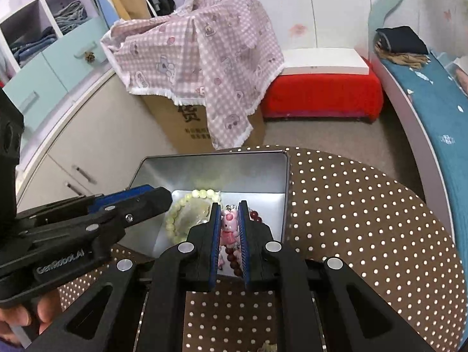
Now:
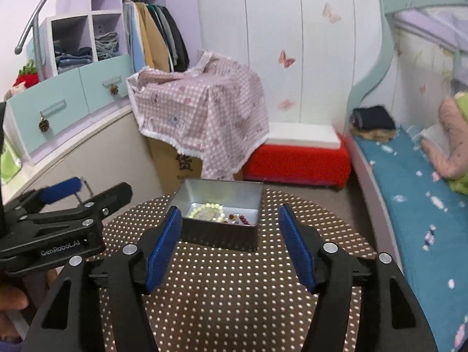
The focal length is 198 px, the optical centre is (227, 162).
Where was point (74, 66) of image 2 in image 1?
[36, 52]
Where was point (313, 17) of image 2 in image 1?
out of view
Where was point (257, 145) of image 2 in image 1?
[272, 77]
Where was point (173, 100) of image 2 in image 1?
[155, 45]
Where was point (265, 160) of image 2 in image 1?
[285, 93]
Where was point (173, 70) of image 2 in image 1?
[156, 16]
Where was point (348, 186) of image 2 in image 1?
[383, 115]
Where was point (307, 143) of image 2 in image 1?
[331, 69]
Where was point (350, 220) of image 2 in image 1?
[390, 158]
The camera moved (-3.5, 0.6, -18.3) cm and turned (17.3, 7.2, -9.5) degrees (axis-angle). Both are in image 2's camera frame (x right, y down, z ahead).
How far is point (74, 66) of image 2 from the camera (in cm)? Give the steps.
Same point in image 1: (36, 52)
Lens distortion: too large to triangulate
Depth by eye: about 62.6 cm
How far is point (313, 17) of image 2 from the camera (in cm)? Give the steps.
Same point in image 1: out of view, so can't triangulate
Depth by eye: about 101.8 cm
